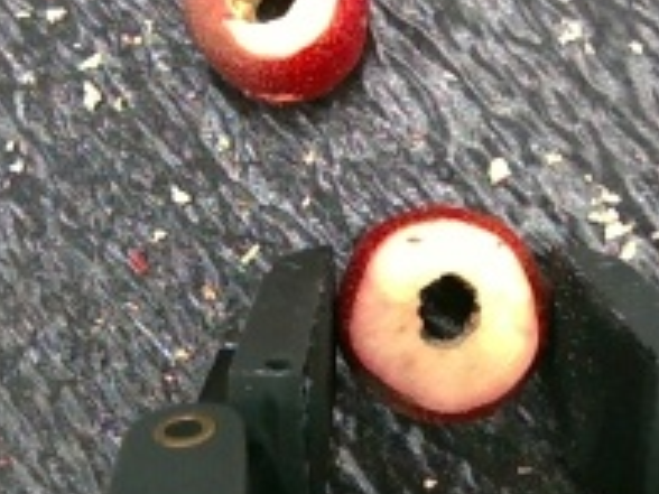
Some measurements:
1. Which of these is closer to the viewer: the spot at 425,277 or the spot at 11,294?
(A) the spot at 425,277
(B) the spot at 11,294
A
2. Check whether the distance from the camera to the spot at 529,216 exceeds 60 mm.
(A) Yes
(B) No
A
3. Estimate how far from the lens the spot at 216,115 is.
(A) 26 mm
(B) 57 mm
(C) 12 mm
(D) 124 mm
D
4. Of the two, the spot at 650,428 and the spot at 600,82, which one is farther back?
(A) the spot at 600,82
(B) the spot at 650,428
A
